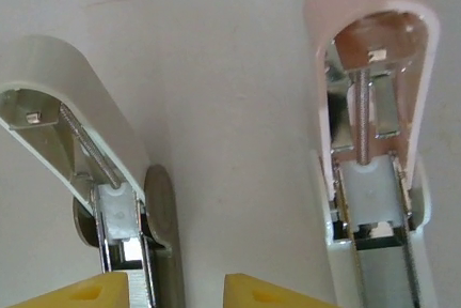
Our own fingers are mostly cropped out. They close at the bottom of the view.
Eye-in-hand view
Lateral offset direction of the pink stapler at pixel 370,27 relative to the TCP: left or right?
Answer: Relative to the gripper, the pink stapler at pixel 370,27 is on the right.
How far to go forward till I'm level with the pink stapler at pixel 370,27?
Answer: For the fingertips to be even with the pink stapler at pixel 370,27, the arm must advance 0.009 metres.
